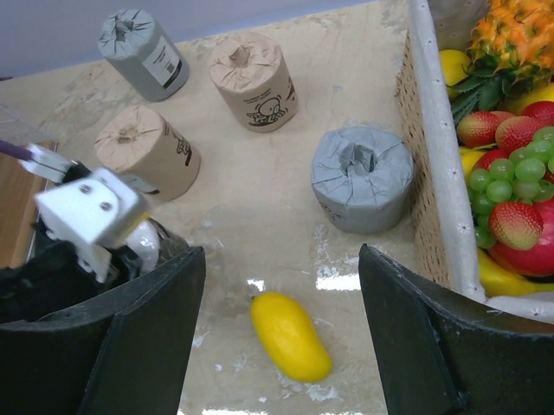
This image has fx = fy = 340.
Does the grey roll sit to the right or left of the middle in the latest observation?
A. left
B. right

A

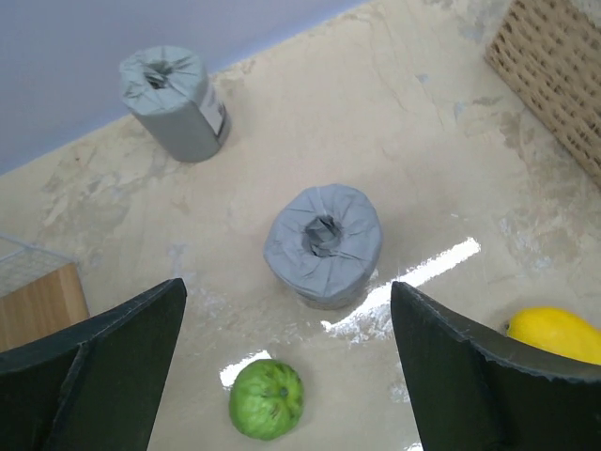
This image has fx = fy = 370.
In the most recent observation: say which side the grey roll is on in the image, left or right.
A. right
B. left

B

